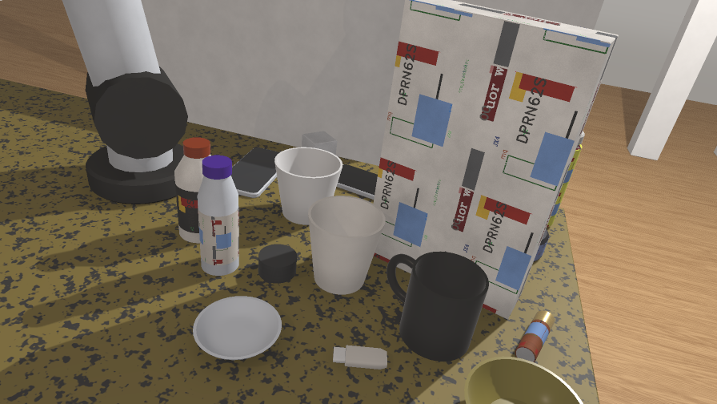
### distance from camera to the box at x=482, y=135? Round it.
approximately 19 inches

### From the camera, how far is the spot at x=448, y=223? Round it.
approximately 22 inches

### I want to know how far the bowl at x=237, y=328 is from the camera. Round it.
approximately 19 inches

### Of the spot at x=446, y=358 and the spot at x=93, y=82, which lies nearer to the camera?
the spot at x=446, y=358

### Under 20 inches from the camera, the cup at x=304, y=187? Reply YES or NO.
NO

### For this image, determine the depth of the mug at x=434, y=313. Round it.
approximately 18 inches

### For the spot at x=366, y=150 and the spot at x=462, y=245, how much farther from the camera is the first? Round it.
approximately 26 inches

